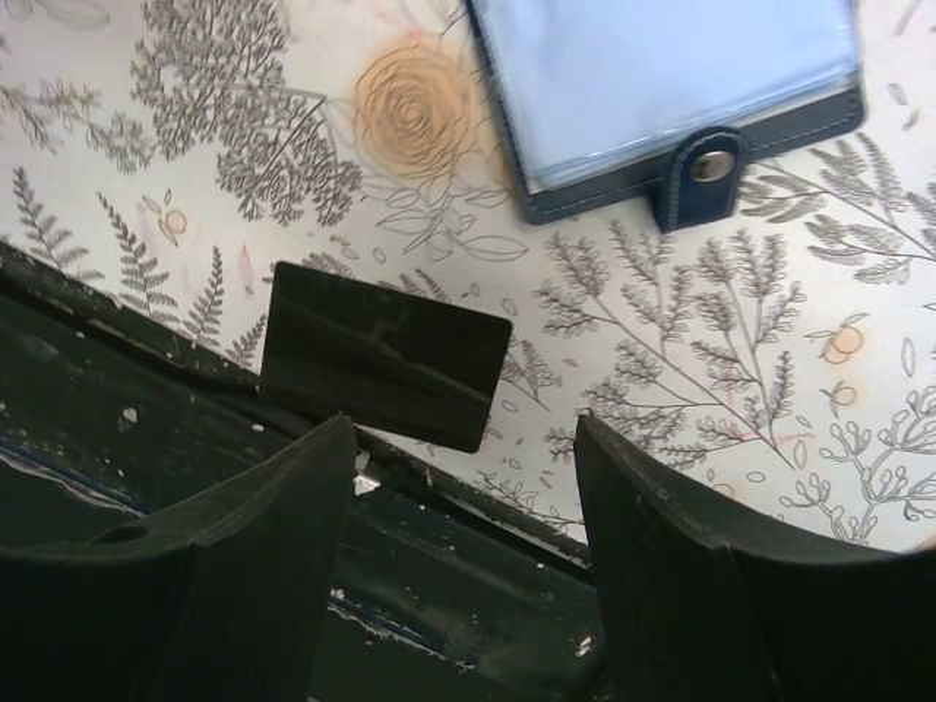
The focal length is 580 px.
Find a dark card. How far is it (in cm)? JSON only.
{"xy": [401, 361], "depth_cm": 20.7}
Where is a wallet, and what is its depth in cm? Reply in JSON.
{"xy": [625, 98], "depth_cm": 16.3}
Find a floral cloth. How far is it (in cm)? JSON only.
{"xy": [196, 142], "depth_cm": 18.8}
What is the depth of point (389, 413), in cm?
21.4
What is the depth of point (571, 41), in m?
0.161
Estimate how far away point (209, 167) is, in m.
0.190
